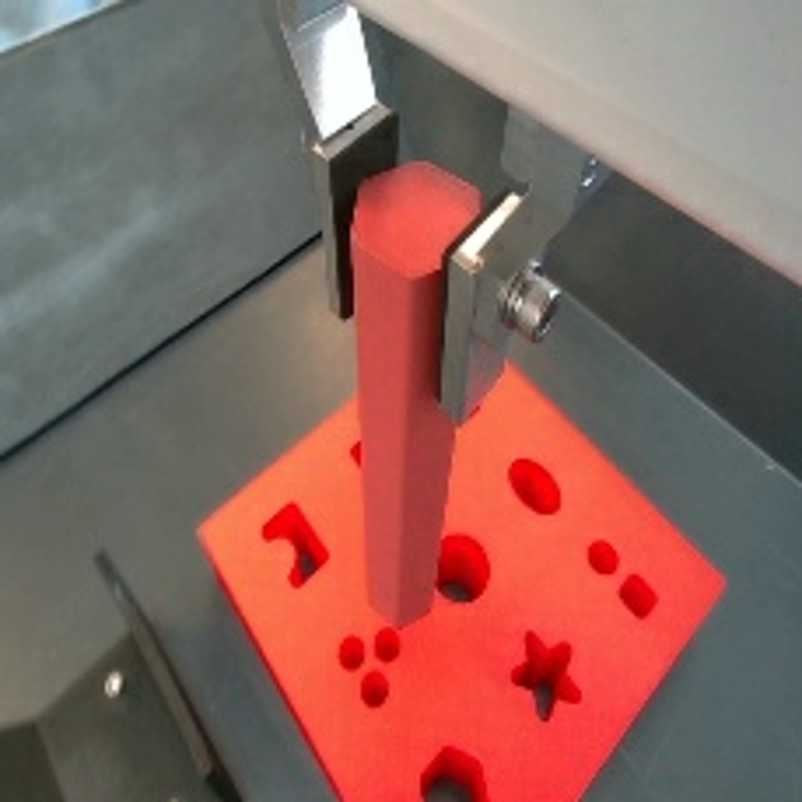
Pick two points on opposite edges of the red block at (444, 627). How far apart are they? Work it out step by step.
Physical size ≈ 22.4 cm
Opposite edges: (314, 747), (613, 473)
Apparent size = √((613 - 314)² + (747 - 473)²) = 406 px
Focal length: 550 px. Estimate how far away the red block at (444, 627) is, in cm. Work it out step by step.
Distance from the camera = focal length × physical size / apparent size = 550 × 22.4 / 406 = 30.3 cm
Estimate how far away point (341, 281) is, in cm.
14.4
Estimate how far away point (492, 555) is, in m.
0.330
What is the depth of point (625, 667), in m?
0.298
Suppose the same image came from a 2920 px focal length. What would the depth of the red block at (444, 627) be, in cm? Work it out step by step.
Distance from the camera = focal length × physical size / apparent size = 2920 × 22.4 / 406 = 161.1 cm
